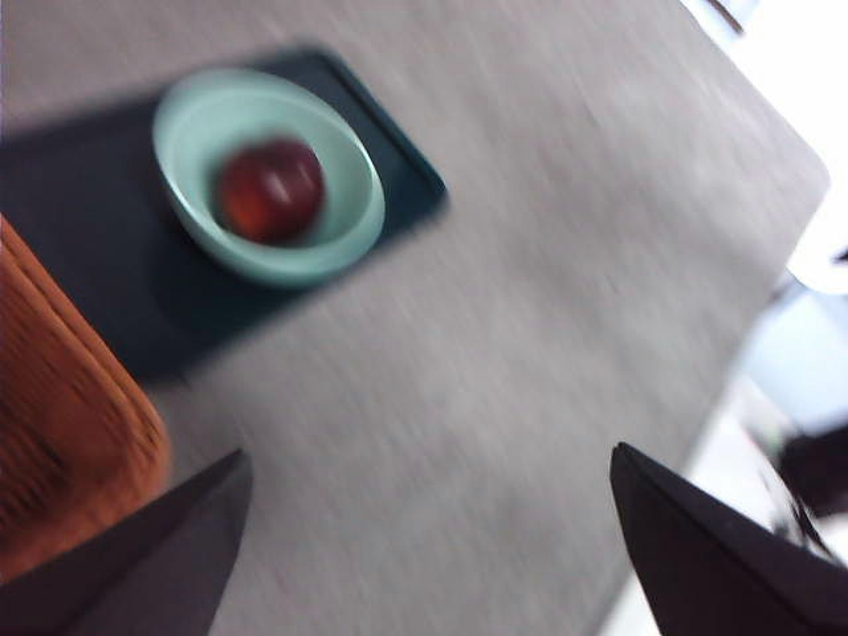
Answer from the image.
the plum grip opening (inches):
2.5
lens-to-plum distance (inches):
13.5
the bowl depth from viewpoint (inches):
13.8
